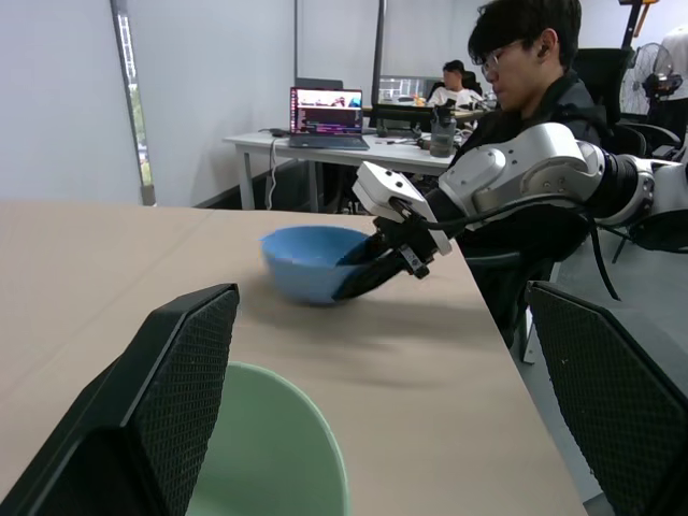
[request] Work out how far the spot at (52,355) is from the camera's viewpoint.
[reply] 35.2 centimeters
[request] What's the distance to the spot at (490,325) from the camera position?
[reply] 39.8 centimeters
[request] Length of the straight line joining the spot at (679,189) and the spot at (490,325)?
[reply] 19.2 centimeters
